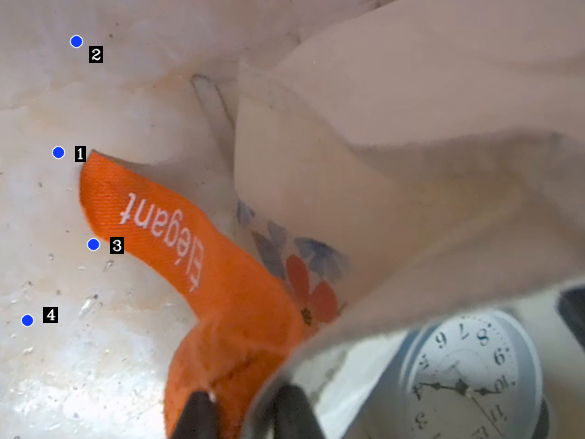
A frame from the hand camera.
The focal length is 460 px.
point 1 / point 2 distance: 59 millimeters
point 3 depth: 259 millimeters
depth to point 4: 250 millimeters
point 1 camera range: 245 millimeters
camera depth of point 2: 241 millimeters
